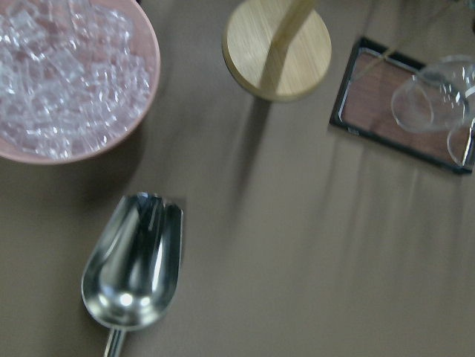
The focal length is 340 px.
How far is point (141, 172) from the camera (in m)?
0.419
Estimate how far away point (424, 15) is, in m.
0.539
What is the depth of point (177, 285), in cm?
39.1
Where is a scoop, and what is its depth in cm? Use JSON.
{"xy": [129, 282], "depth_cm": 37.4}
